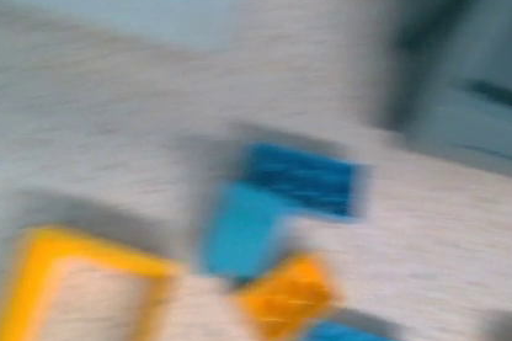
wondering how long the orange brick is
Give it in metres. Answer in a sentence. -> Lengthwise, the orange brick comes in at around 0.047 metres.
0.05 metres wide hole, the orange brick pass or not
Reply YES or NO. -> YES
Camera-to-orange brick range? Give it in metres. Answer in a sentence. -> From the viewpoint of this photo, the orange brick is 0.246 metres away.
